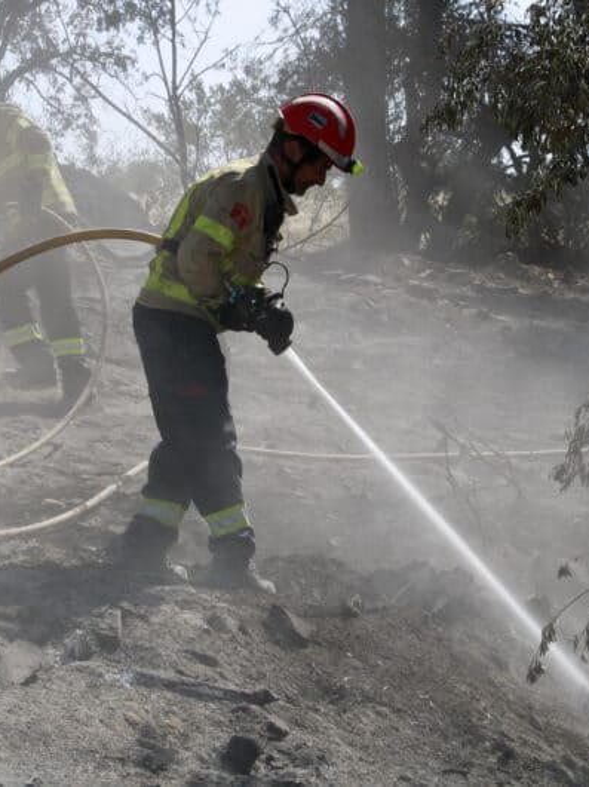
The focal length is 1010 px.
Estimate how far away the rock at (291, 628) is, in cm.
416.4
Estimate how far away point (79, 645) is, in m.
3.766
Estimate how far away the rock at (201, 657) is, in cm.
381.4
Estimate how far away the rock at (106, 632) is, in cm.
384.2
